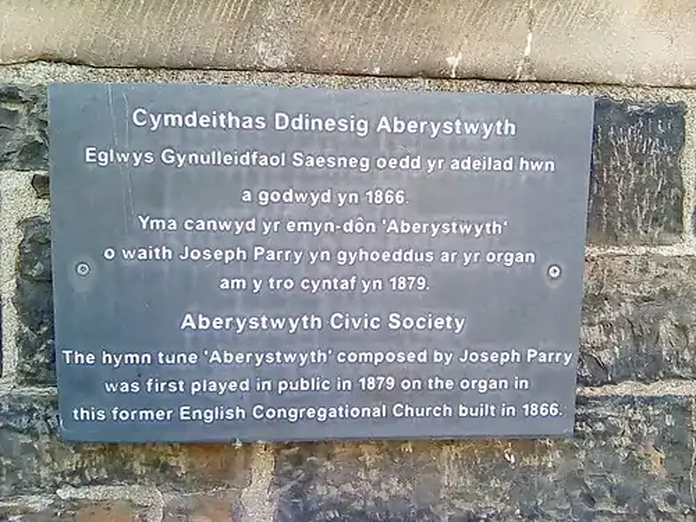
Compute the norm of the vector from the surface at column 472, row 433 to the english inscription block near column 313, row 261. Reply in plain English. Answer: The surface at column 472, row 433 and the english inscription block near column 313, row 261 sit about 20.9 centimetres from each other.
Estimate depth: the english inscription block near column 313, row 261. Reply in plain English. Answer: Looking through the camera, the english inscription block near column 313, row 261 is about 98.2 centimetres away.
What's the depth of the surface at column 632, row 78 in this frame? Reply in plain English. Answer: By my estimate, the surface at column 632, row 78 is 102.4 centimetres from the camera.
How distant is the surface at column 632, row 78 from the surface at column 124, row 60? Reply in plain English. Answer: The segment joining the surface at column 124, row 60 and the surface at column 632, row 78 has a length of 44.6 centimetres.
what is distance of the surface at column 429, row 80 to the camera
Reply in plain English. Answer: The camera sees the surface at column 429, row 80 at a depth of 101.0 centimetres.
